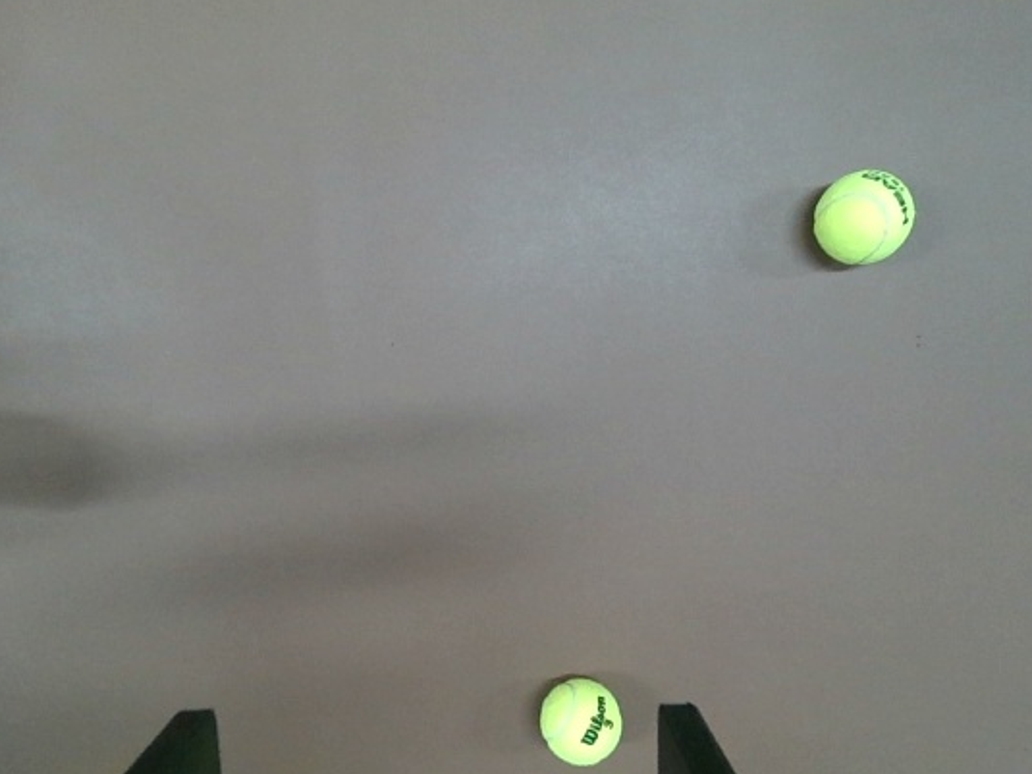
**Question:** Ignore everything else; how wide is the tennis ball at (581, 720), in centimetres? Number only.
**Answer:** 6.9

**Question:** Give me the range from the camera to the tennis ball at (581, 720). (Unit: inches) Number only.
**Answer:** 23.9

